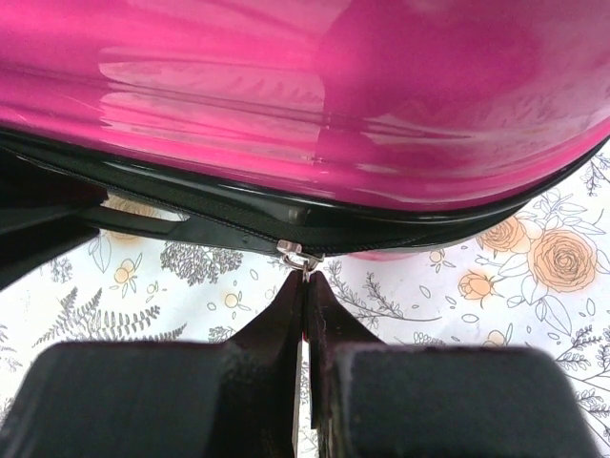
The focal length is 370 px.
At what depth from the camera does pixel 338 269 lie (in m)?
0.242

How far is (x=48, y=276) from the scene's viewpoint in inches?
10.38

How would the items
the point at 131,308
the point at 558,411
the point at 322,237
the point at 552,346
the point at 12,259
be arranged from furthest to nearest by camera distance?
the point at 131,308, the point at 552,346, the point at 12,259, the point at 322,237, the point at 558,411

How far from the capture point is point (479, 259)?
0.768 feet

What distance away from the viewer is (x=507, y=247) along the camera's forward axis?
234mm

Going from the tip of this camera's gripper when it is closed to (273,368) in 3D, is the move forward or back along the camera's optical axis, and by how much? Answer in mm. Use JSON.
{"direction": "back", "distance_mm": 105}

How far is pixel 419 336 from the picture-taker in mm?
229

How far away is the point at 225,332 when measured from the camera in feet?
0.794

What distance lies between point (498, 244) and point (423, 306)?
0.062 meters

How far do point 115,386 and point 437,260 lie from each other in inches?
8.94

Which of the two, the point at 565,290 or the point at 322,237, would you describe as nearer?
the point at 322,237

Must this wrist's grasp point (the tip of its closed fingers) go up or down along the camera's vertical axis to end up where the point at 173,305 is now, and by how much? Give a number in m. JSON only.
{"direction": "down", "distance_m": 0.030}

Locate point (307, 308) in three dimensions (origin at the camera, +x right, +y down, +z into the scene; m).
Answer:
(0.000, 0.022, 0.108)

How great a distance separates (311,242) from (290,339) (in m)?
0.051

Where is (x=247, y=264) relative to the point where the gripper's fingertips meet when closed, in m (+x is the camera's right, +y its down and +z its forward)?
(-0.040, 0.002, 0.099)

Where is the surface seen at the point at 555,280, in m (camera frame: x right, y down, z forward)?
(0.151, 0.029, 0.227)

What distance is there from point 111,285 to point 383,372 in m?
0.267

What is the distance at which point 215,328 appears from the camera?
24.3cm

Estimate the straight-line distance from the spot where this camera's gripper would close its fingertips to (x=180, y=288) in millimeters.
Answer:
134

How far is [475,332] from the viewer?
226 mm

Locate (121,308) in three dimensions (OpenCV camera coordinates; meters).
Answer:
(-0.127, 0.051, 0.253)

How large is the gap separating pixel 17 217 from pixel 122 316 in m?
0.121

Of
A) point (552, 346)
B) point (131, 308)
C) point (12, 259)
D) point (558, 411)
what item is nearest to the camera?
point (558, 411)

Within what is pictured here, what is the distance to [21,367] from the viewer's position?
0.827 ft

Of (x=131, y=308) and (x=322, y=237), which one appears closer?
(x=322, y=237)
